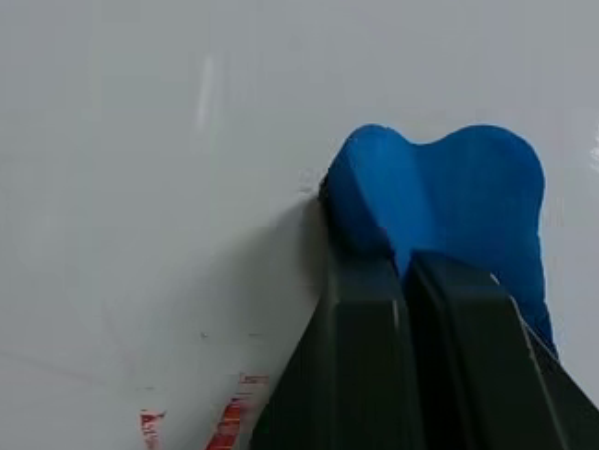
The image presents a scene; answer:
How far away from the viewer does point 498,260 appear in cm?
10.5

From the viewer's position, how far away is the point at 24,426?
3.77 inches

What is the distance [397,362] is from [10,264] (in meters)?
0.062

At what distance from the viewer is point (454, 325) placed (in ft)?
0.234

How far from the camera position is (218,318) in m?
0.106

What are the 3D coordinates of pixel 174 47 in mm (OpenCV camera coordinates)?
(-21, -30, 123)

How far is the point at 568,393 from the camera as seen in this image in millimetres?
68

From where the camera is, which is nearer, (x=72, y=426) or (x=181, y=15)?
(x=72, y=426)

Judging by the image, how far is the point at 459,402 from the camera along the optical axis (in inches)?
2.59

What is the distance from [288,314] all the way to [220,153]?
2.8 cm

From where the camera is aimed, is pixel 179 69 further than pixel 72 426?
Yes

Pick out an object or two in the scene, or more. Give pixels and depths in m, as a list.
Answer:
- drawings (225,434): 0.099 m

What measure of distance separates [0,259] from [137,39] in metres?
0.043

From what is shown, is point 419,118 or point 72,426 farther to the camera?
point 419,118

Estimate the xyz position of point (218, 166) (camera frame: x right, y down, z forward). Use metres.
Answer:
(-0.013, -0.009, 0.116)

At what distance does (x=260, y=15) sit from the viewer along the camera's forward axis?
0.129 m

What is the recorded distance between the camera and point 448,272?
3.27 inches
